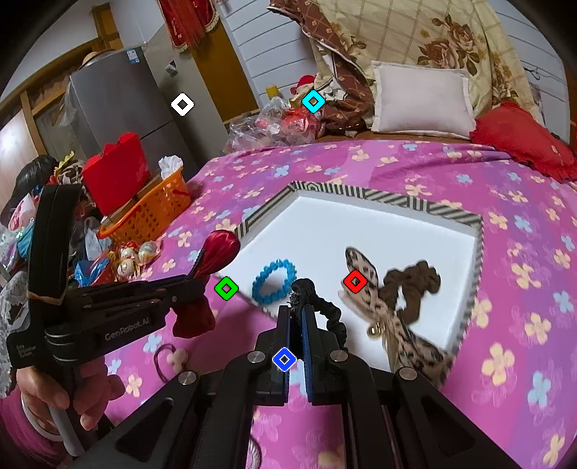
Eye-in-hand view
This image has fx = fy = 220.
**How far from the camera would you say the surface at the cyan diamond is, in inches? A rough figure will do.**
Roughly 32in.

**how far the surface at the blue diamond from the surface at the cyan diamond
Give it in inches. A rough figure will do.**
Roughly 41in.

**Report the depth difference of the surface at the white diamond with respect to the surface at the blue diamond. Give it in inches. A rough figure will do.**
Roughly 47in.

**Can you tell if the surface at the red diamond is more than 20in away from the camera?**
No.

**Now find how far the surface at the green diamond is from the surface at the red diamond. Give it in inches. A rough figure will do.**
Roughly 7in.

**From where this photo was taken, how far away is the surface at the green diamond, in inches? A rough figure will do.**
Roughly 12in.

